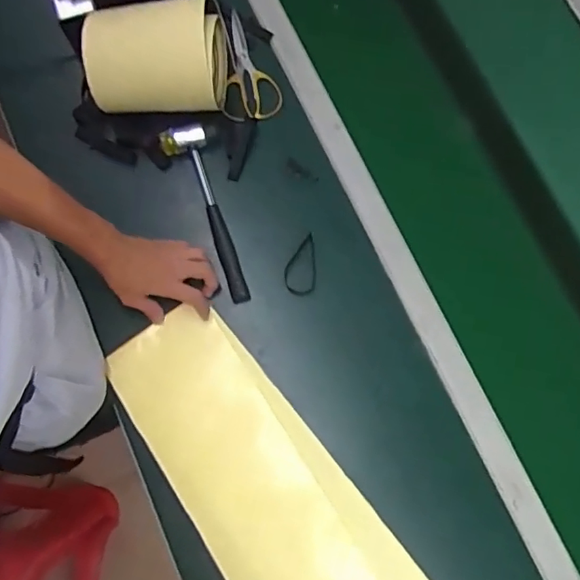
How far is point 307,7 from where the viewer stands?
1.018 metres

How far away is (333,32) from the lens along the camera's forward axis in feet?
3.323

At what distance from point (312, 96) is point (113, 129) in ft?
0.950

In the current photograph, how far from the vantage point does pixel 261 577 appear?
65.8 cm

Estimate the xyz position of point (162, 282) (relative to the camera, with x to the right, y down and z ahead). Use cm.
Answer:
(-15.8, -0.9, 66.9)

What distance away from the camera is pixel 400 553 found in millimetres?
655

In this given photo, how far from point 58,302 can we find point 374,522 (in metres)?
0.450

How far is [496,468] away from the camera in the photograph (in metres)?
0.675

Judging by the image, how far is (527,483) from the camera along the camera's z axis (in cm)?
67.8

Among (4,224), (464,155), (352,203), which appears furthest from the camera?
(464,155)

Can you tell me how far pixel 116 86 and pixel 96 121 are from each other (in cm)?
7.0

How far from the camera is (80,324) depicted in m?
0.637

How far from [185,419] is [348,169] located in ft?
1.344

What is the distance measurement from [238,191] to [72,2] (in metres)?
0.329

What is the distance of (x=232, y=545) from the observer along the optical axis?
67.0 centimetres

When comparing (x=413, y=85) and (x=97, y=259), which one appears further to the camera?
(x=413, y=85)

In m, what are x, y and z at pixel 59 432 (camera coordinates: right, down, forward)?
(-0.253, 0.156, 0.592)

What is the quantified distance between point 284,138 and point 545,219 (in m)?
0.376

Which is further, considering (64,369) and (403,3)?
(403,3)

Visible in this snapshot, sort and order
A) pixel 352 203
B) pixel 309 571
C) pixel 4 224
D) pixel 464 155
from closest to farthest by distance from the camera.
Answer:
pixel 4 224
pixel 309 571
pixel 352 203
pixel 464 155

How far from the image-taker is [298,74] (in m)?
0.803

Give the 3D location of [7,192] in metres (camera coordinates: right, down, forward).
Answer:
(-0.286, -0.099, 0.545)

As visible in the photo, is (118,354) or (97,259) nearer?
(97,259)
